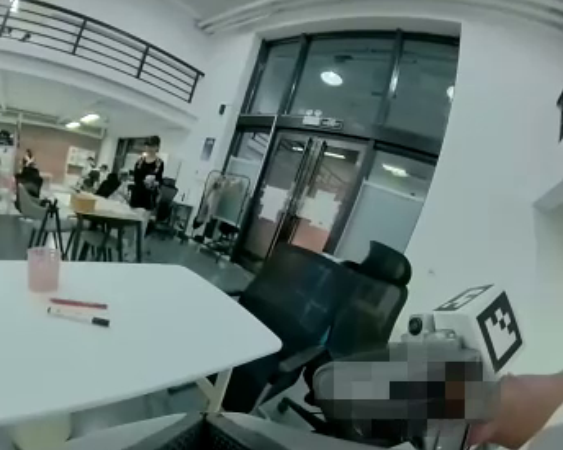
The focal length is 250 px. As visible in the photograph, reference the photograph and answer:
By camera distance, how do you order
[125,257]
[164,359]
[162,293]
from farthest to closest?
[125,257]
[162,293]
[164,359]

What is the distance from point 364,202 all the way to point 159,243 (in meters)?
3.43

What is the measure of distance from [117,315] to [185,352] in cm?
20.8

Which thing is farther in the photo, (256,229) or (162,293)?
(256,229)

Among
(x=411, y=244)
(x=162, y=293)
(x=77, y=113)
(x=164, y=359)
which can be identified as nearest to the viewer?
(x=164, y=359)

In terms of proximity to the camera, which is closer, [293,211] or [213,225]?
[293,211]

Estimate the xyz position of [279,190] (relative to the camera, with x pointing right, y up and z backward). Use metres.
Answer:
(-0.035, 0.588, -4.435)

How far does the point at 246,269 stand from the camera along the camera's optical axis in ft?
14.70

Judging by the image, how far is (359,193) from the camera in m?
3.84

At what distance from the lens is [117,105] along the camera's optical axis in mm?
4308

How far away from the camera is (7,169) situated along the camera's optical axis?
2.70 metres

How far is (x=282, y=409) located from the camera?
1.34m

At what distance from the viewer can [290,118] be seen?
445.0 cm

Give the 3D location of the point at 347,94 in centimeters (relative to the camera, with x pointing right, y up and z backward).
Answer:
(114.3, 214.6, -418.8)

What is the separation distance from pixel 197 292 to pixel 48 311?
0.52 metres

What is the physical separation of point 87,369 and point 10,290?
0.36 m

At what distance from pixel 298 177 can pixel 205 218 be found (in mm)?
1962

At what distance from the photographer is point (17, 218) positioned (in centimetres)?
269.0

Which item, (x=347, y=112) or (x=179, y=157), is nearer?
(x=347, y=112)

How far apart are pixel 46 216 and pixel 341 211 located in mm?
3680

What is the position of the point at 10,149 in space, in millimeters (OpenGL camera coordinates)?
(-4244, 1650, -2644)

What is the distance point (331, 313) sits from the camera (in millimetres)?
1134

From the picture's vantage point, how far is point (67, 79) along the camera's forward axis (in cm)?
308.9
